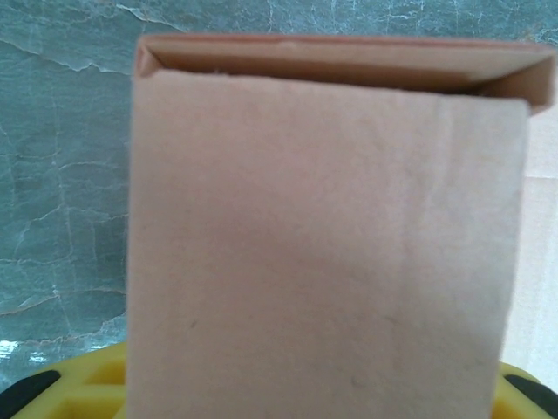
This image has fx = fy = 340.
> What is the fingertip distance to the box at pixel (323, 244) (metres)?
0.054 metres.
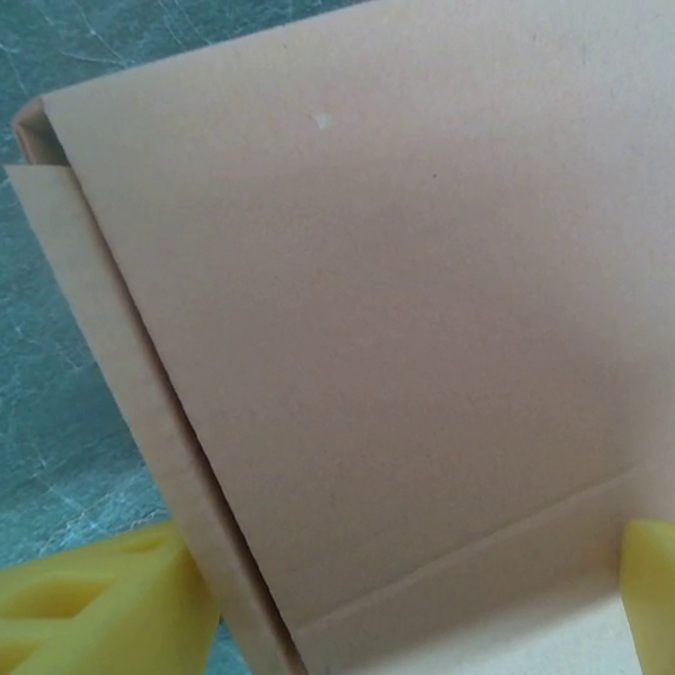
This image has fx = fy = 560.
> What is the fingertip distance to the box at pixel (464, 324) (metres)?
0.040 metres.
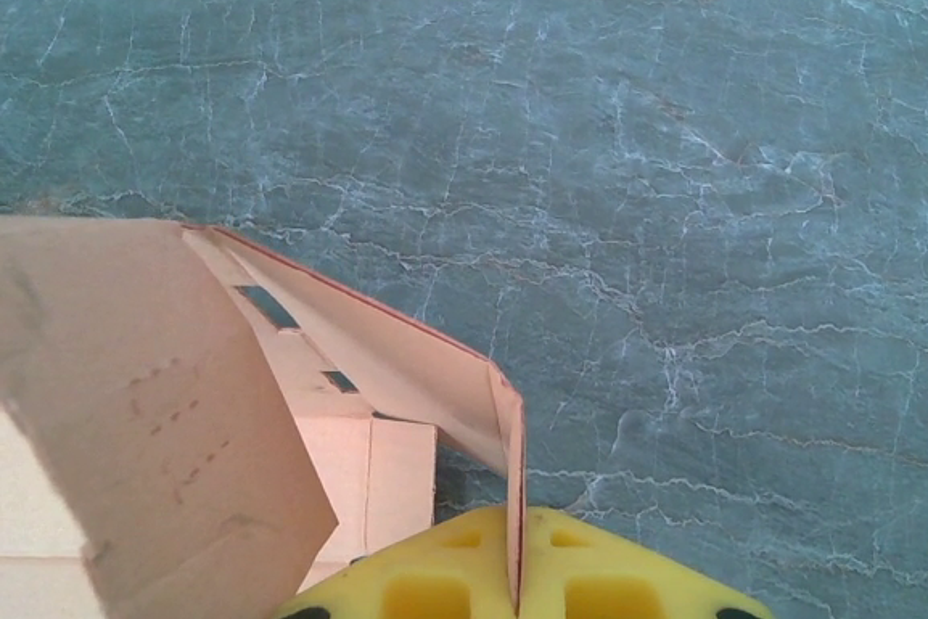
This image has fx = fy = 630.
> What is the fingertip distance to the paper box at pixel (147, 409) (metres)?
0.055 metres.
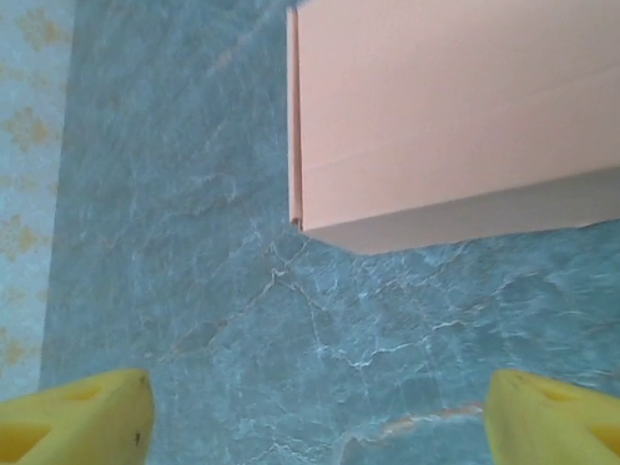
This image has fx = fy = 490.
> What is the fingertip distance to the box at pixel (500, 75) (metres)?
0.103 metres.
